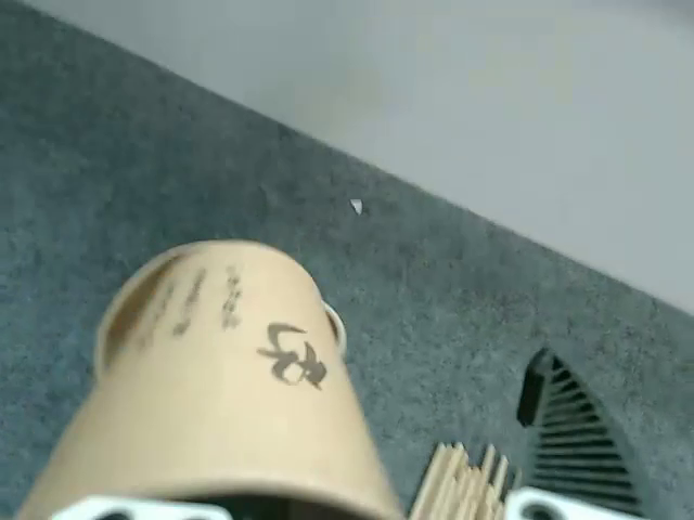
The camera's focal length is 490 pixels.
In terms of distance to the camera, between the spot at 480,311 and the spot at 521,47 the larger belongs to the spot at 480,311.
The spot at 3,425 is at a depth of 11.7 in.
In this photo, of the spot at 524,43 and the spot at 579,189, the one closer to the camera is the spot at 524,43.
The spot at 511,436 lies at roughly 13.7 in from the camera.
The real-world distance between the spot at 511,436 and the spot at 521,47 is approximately 10.6 in.
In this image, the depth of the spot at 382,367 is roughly 14.1 in.
